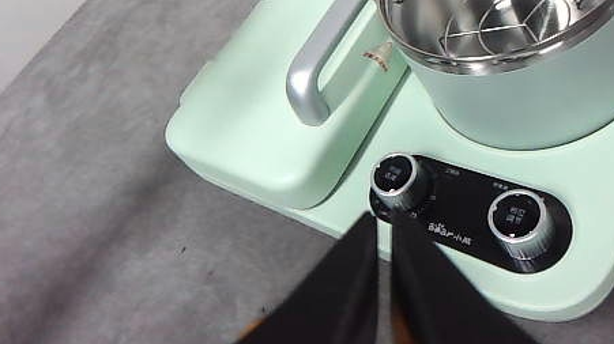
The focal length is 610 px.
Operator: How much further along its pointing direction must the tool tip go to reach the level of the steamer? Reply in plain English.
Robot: 211 millimetres from the fingertips.
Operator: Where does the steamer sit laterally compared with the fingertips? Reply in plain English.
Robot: For the steamer: 93 millimetres right.
